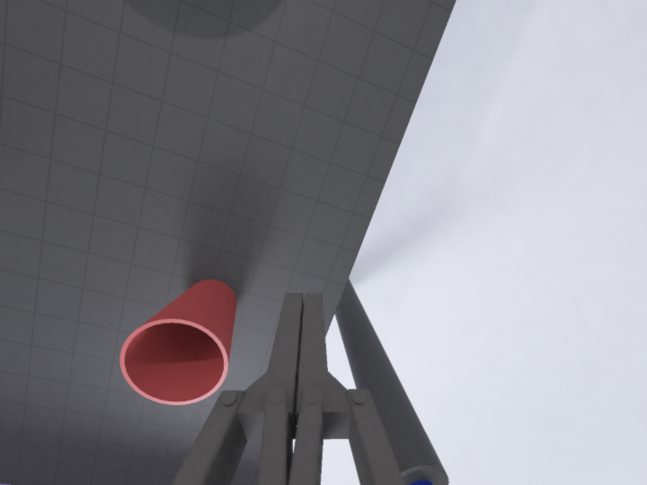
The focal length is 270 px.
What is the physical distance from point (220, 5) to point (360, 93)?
0.438 feet

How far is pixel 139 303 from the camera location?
282 mm

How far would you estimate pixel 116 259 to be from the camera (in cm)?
26.8

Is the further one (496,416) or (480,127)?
(496,416)

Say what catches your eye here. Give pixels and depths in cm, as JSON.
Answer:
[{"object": "cup", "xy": [181, 348], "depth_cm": 25.2}]

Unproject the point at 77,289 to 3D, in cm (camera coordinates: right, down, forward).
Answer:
(-24.4, 4.7, 27.1)

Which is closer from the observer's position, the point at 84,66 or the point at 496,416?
the point at 84,66

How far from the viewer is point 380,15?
0.775ft

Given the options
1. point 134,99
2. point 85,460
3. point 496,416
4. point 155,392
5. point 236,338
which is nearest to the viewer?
point 155,392

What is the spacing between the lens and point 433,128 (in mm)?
924

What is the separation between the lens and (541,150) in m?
0.987

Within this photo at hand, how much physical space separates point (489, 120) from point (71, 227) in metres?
1.129

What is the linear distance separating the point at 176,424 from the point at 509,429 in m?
1.674

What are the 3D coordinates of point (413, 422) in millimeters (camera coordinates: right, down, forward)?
(144, 287, 435)

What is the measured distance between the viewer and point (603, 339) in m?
1.268

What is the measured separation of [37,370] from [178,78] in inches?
13.15

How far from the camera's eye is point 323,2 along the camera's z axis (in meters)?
0.229

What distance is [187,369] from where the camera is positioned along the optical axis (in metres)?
0.237
